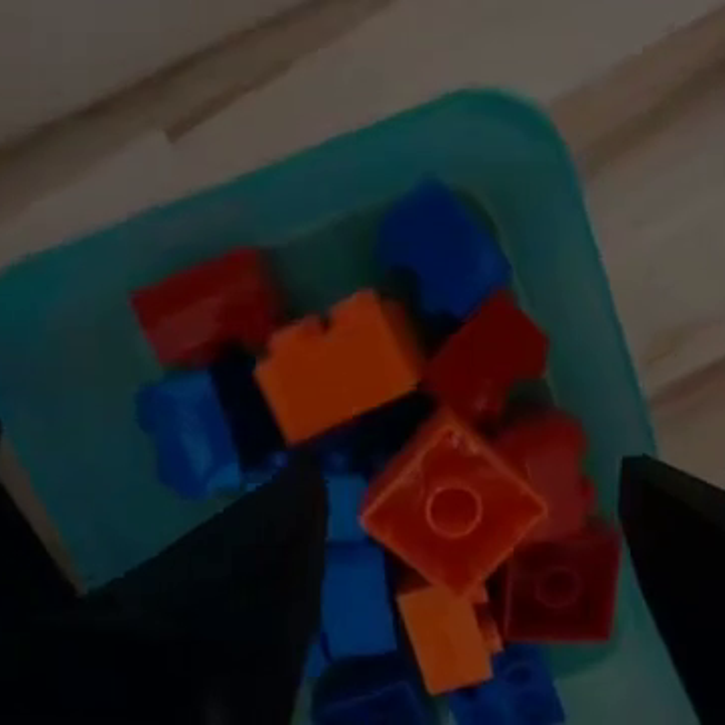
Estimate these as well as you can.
Reading the photo left to right like a line of English text, do you come to the square red block seen at <562, 572> before or after the photo's centre? after
Sweeping the gripper from the image's right edge toward its left edge, which object does it meet first, the small orange block seen at <339, 369> or the square red block seen at <562, 572>? the square red block
Measuring in pixels up from the bottom edge of the photo, is the square orange block seen at <454, 506> at a lesser height than the small orange block seen at <339, 369>? yes
